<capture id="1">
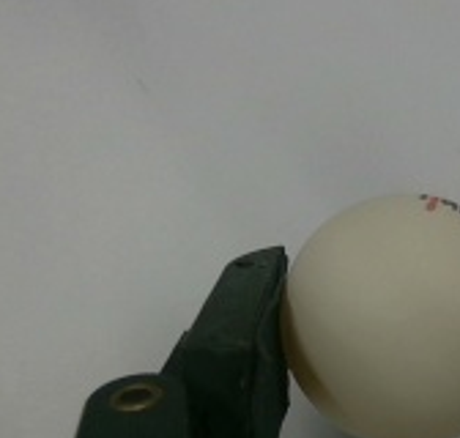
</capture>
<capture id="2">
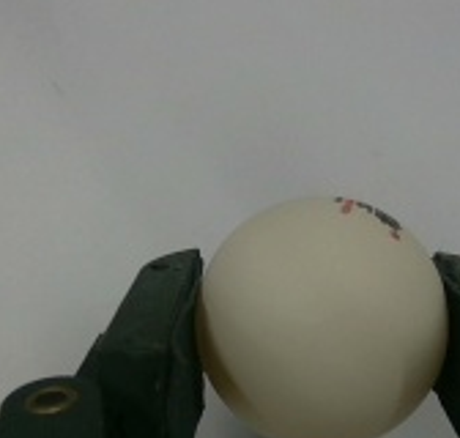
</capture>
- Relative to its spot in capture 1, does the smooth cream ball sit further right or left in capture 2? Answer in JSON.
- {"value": "left"}
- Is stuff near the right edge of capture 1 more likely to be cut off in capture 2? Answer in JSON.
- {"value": "no"}
